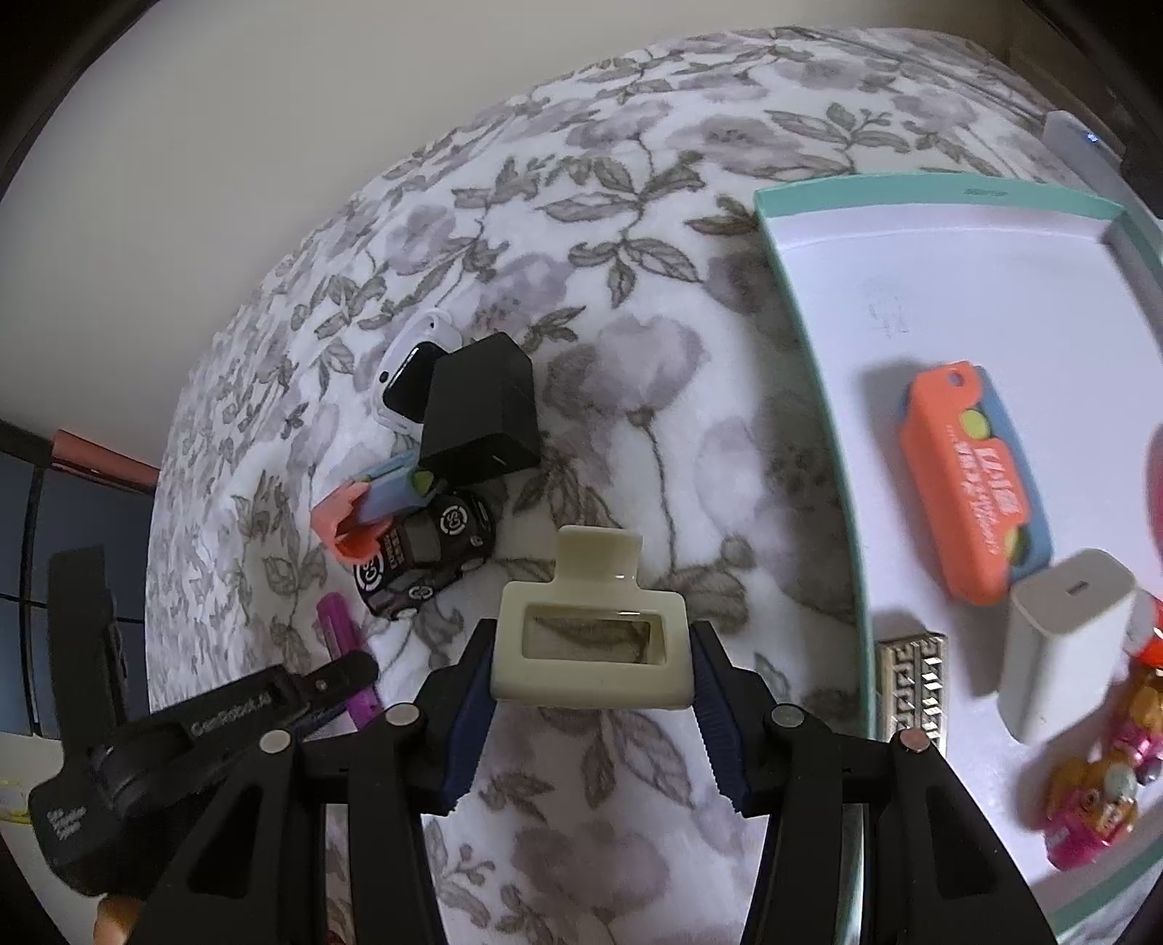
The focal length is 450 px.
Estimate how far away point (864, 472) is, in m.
0.12
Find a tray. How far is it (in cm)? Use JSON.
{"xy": [902, 273], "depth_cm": 12.3}
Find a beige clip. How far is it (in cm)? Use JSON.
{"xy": [595, 578], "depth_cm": 11.8}
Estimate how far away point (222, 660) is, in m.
0.27
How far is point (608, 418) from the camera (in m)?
0.17
